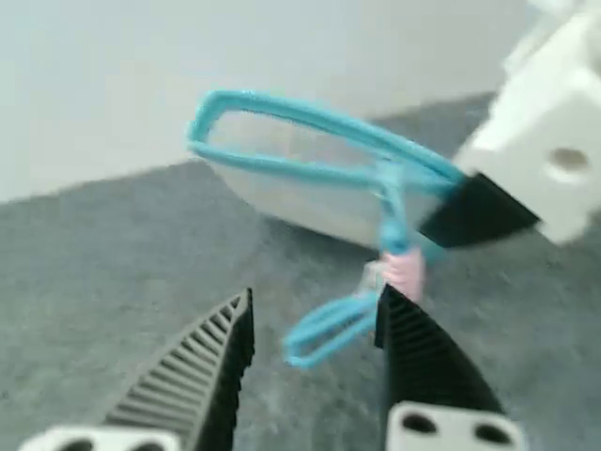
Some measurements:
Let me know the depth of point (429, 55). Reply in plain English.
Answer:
Point (429, 55) lies at roughly 452mm from the camera.
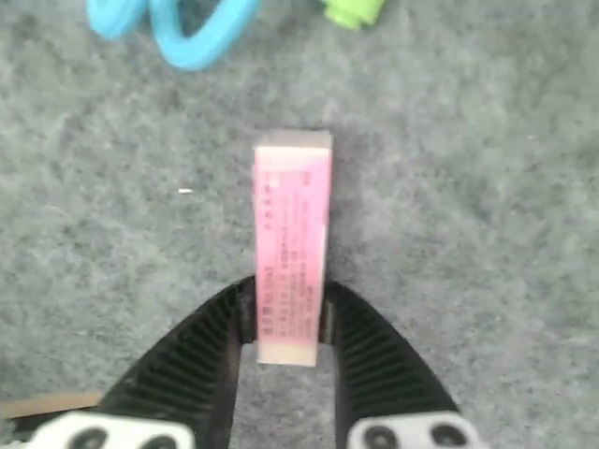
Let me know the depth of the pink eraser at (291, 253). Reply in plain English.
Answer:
The pink eraser at (291, 253) lies at roughly 102mm from the camera.
